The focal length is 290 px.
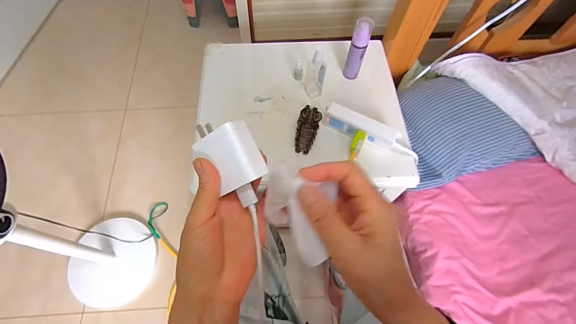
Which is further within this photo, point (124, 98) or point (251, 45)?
point (124, 98)

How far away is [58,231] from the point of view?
0.93 metres

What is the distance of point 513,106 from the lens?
2.342ft

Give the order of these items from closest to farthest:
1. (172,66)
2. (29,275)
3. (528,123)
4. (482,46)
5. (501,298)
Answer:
(501,298) → (528,123) → (482,46) → (29,275) → (172,66)

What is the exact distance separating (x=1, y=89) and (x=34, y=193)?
545mm

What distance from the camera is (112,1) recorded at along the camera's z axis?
1423mm

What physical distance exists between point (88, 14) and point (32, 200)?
92.1 cm

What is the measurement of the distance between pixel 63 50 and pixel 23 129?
42.5cm

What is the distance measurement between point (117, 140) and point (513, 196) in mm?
1304

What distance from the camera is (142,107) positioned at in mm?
1229

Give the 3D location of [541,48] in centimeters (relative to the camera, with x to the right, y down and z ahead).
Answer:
(73.8, -33.0, 87.4)

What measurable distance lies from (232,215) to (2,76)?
148.8 centimetres

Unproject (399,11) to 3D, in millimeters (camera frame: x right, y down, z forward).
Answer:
(257, -350, 681)

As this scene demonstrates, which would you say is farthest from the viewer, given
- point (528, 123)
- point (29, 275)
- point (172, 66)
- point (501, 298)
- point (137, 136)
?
point (172, 66)

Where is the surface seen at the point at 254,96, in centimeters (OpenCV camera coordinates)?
(-8.1, -15.8, 69.4)

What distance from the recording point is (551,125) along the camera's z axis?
69.8cm

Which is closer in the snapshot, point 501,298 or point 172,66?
point 501,298

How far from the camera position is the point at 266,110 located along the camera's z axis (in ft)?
2.22

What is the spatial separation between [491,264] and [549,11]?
72.9 centimetres

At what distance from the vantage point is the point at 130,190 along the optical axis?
1.10 metres

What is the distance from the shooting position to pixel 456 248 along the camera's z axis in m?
0.66

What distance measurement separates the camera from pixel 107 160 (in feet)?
3.64
